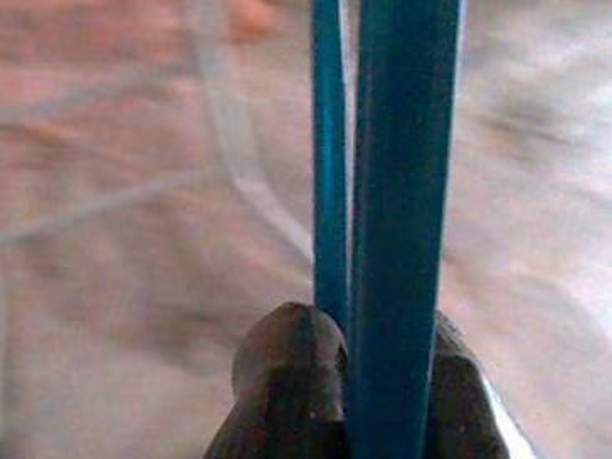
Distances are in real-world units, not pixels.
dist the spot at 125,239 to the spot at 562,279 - 0.635 m
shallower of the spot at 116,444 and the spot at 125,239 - the spot at 116,444
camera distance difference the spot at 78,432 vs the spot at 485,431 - 0.733 m
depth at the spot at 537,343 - 0.904 m
